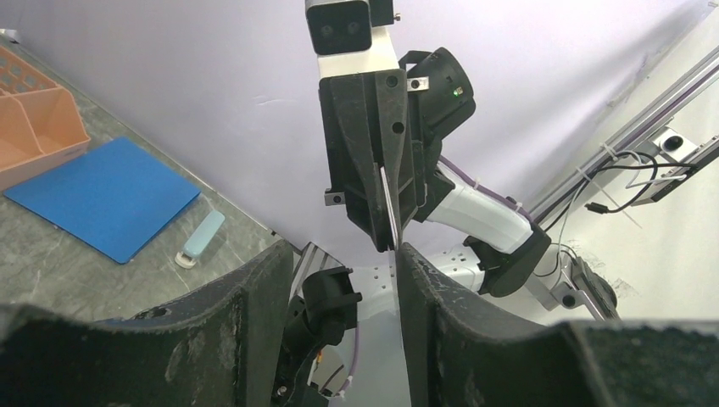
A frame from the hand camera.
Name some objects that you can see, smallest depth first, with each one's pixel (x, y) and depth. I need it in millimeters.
- orange plastic organizer: [41, 129], 515 mm
- blue mat: [115, 197], 539 mm
- light blue brush: [199, 240], 547 mm

